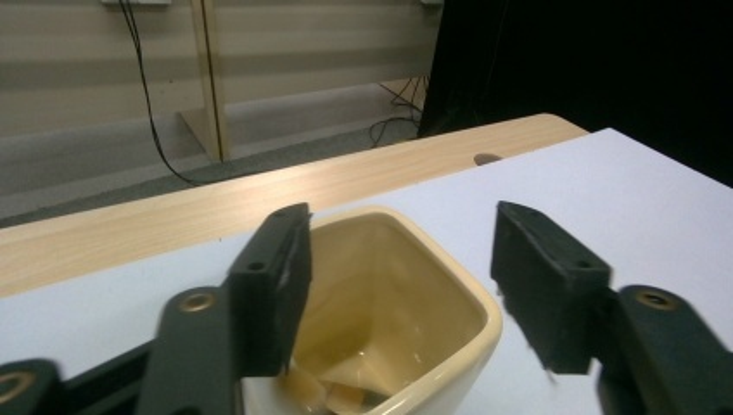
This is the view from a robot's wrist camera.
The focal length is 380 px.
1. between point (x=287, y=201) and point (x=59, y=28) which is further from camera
Point (x=59, y=28).
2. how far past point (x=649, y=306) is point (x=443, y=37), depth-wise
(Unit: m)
1.229 m.
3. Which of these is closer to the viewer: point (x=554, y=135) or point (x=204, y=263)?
Point (x=204, y=263).
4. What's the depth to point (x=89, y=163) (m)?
1.286 m.
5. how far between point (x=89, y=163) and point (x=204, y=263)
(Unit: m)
1.333 m.
